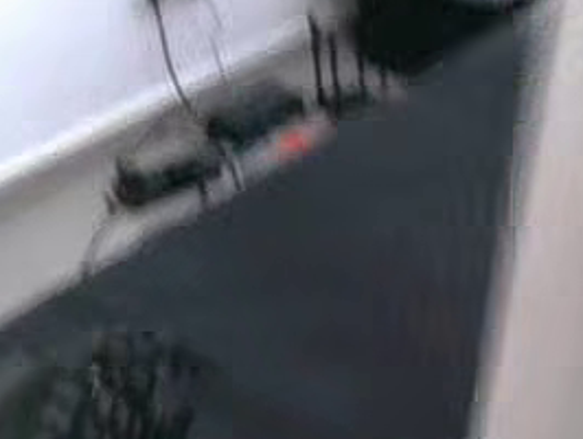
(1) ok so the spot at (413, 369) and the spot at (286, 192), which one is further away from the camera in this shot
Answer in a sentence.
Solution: In this photo, of the spot at (413, 369) and the spot at (286, 192), the more distant one is the spot at (286, 192).
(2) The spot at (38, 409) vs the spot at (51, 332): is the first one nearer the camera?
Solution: yes
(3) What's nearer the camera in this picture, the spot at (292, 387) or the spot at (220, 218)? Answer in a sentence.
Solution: Checking the spot at (292, 387) against the spot at (220, 218), the one with less depth is the spot at (292, 387).
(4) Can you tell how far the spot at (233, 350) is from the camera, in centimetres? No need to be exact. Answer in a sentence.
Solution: In this image, the depth of the spot at (233, 350) is roughly 29 centimeters.
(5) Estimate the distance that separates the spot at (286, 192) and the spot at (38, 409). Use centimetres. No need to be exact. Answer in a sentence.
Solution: The segment joining the spot at (286, 192) and the spot at (38, 409) has a length of 29 centimeters.
